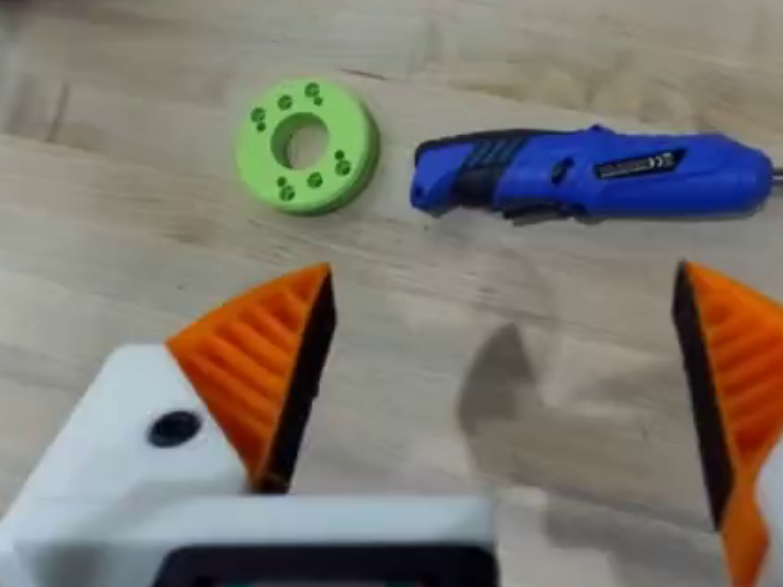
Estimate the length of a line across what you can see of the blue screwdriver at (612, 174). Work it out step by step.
Real size ≈ 4.8 cm
Edges: (612, 131), (612, 215)
Size in pixels = 215 - 131 = 84 px
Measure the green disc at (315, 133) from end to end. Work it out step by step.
Real size ≈ 8.5 cm
Edges: (273, 204), (343, 89)
Size in pixels = √((343 - 273)² + (204 - 89)²) = 135 px
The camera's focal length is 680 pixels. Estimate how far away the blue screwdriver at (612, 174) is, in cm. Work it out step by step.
Distance = focal length · real size / size in pixels = 680 · 4.8 / 84 = 38.9 cm
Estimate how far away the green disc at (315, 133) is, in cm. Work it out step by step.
Distance = focal length · real size / size in pixels = 680 · 8.5 / 135 = 42.8 cm
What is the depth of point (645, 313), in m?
0.401
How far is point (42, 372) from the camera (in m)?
0.446
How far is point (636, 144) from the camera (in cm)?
38.2
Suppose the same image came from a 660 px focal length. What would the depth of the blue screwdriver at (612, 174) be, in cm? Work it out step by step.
Distance = focal length · real size / size in pixels = 660 · 4.8 / 84 = 37.7 cm
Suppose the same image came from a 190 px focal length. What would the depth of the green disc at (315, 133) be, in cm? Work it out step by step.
Distance = focal length · real size / size in pixels = 190 · 8.5 / 135 = 12.0 cm
